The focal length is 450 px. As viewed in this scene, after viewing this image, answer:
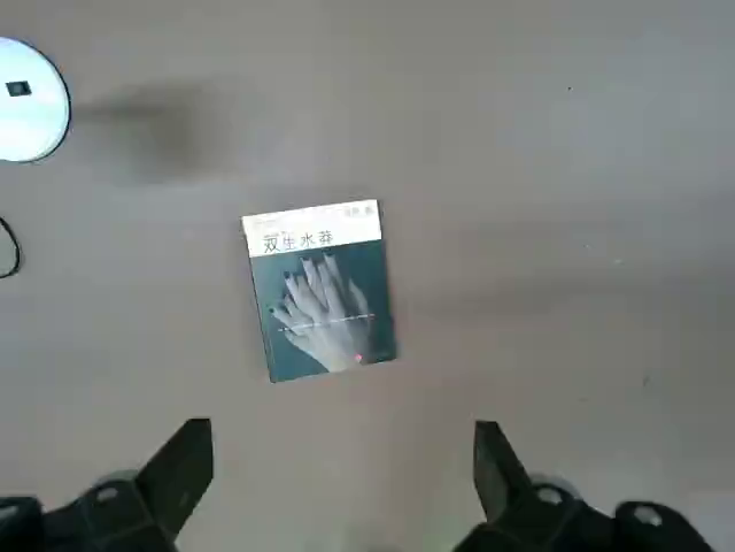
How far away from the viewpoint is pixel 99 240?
571mm

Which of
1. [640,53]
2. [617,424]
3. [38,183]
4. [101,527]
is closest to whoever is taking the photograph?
[101,527]

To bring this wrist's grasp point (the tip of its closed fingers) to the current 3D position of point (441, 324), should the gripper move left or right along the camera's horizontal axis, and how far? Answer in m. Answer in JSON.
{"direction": "right", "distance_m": 0.103}

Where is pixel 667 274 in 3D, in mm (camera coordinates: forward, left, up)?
(567, -383, 11)

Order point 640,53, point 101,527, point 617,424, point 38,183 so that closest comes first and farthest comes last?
1. point 101,527
2. point 640,53
3. point 38,183
4. point 617,424

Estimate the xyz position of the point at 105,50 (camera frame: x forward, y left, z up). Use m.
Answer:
(0.525, 0.315, 0.276)

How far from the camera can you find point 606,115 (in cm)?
53.0

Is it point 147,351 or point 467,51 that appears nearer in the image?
point 467,51

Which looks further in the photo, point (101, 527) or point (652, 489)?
point (652, 489)

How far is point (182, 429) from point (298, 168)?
0.463m

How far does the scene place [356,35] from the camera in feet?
1.695

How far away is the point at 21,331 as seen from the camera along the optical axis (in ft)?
1.958

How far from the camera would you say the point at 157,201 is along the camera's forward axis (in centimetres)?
56.1

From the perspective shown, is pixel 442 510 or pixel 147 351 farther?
pixel 442 510

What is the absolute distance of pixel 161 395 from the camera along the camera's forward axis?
0.611m

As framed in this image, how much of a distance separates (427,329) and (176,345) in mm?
338

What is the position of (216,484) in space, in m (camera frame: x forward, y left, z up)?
(0.637, 0.220, -0.291)

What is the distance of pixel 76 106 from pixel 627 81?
66.4 cm

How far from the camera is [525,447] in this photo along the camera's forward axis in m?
0.619

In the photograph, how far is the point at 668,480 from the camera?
62.5 cm

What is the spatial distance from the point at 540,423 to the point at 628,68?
46.1cm

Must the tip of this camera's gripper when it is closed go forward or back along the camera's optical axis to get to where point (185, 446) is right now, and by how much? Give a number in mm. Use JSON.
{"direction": "back", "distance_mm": 35}

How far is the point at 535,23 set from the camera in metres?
0.511

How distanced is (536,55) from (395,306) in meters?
0.345

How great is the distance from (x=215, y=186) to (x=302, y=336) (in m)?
0.217

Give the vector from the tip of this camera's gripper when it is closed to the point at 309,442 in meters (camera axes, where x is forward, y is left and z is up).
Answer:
(0.466, 0.076, -0.173)

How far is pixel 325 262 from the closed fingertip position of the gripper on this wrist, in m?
0.407
